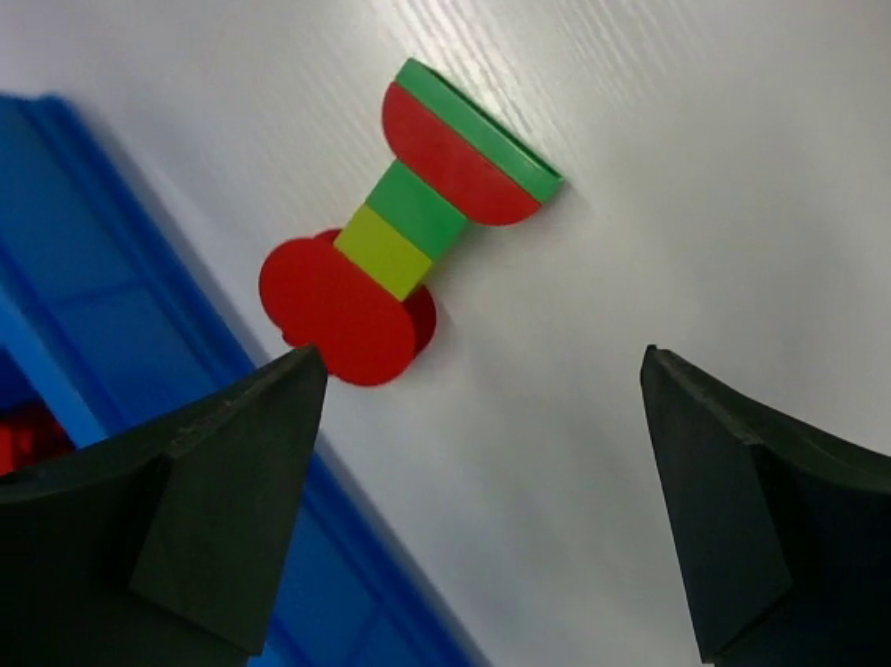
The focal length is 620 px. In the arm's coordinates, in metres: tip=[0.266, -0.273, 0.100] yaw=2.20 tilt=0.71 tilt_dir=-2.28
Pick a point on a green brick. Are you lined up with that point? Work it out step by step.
Green brick: at (400, 198)
Where the gripper would land if it went straight down: (537, 295)
Error right in the picture ≈ -0.042 m
Error up in the picture ≈ 0.038 m
Picture right, in the arm's axes = (cos(yaw), sin(yaw)) = (cos(2.20), sin(2.20)) = (-0.589, 0.808)
Picture up, in the arm's axes = (-sin(yaw), cos(yaw)) = (-0.808, -0.589)
Move = error right × picture right + error up × picture up = -0.042 × (-0.589, 0.808) + 0.038 × (-0.808, -0.589) = (-0.006, -0.056) m
Goal = tip + move = (0.266, -0.273) + (-0.006, -0.056) = (0.260, -0.329) m
Length of the move = √((-0.006)² + (-0.056)²) = 0.056 m
Lined up (within 0.02 m)? 0.056 ≥ 0.02, so no
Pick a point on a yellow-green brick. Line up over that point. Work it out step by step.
Yellow-green brick: at (389, 258)
Where the gripper would land if it went straight down: (537, 295)
Error right in the picture ≈ -0.047 m
Error up in the picture ≈ 0.017 m
Picture right, in the arm's axes = (cos(yaw), sin(yaw)) = (cos(2.20), sin(2.20)) = (-0.589, 0.808)
Picture up, in the arm's axes = (-sin(yaw), cos(yaw)) = (-0.808, -0.589)
Move = error right × picture right + error up × picture up = -0.047 × (-0.589, 0.808) + 0.017 × (-0.808, -0.589) = (0.014, -0.048) m
Goal = tip + move = (0.266, -0.273) + (0.014, -0.048) = (0.280, -0.321) m
Length of the move = √(0.014² + (-0.048)²) = 0.050 m
Already lined up (within 0.02 m)? 0.050 ≥ 0.02, so no
